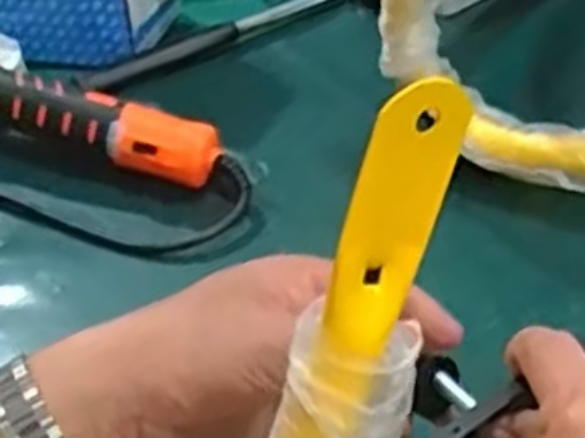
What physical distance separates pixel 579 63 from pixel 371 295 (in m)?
0.532

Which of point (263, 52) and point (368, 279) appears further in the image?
point (263, 52)

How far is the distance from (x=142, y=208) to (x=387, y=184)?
1.338 feet

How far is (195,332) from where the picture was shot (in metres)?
0.409

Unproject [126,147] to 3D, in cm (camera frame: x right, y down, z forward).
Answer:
(-10.7, -4.6, 69.3)

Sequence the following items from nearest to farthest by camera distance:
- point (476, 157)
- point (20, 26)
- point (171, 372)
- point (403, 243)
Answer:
1. point (403, 243)
2. point (171, 372)
3. point (476, 157)
4. point (20, 26)

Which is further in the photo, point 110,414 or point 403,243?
point 110,414

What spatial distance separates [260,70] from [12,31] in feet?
0.653

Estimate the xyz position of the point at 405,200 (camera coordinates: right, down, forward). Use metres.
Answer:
(0.033, -0.005, 0.313)

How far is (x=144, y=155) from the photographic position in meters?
0.693

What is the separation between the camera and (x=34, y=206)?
2.342 ft

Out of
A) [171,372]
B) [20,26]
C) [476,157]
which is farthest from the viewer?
[20,26]

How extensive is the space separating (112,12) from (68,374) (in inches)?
18.30

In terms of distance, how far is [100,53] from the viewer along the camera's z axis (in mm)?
852

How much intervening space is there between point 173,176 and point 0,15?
251mm

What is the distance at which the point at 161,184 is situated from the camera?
0.710m

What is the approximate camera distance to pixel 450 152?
309 mm

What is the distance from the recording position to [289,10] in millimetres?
872

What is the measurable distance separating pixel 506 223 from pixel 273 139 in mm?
194

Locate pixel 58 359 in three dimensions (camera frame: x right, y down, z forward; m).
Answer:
(-0.089, 0.054, 0.414)

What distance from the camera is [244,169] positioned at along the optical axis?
0.696 meters

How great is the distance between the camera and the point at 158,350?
410 millimetres

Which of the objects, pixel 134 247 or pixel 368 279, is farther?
pixel 134 247
